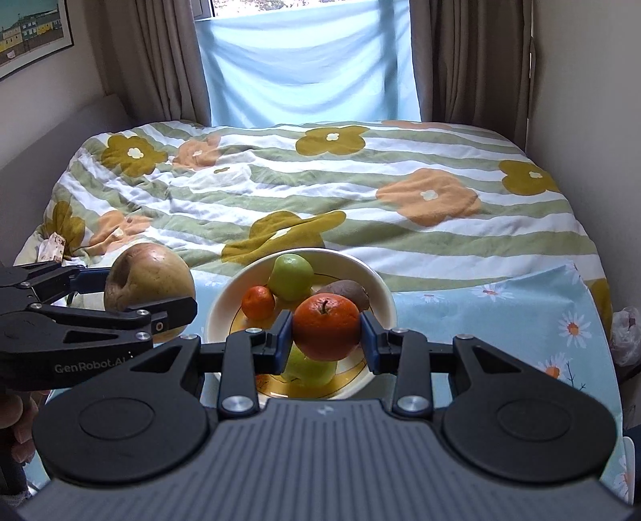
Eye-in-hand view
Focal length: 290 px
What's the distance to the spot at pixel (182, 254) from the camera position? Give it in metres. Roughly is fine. 0.70
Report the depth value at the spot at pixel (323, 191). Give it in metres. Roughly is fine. 0.84
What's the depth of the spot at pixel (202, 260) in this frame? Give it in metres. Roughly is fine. 0.69
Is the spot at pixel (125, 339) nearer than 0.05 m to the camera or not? No.
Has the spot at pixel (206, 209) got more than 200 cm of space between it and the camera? No.
